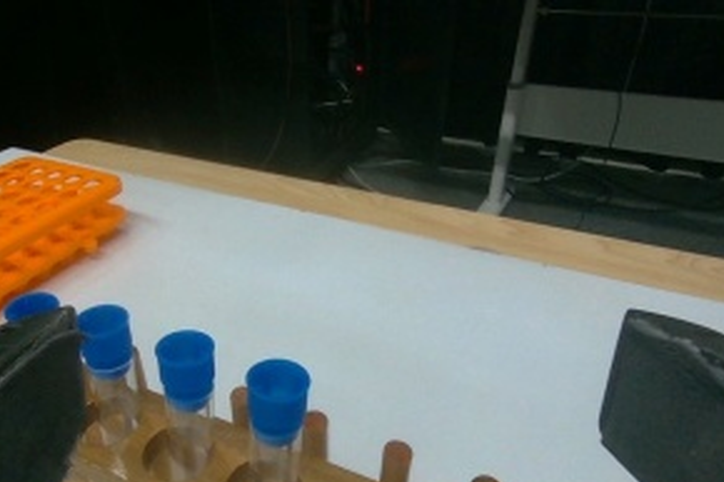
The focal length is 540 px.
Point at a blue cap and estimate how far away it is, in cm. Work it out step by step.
Pixel: (278, 380)
Edge pixels: (277, 360), (277, 443)
Apparent size = 443 - 360 = 83 px
Actual size: about 2.1 cm
Distance from the camera = focal length * actual size / apparent size = 540 * 2.1 / 83 = 13.7 cm
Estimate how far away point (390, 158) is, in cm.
211.9
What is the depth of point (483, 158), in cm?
208.6
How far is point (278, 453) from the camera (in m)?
0.144
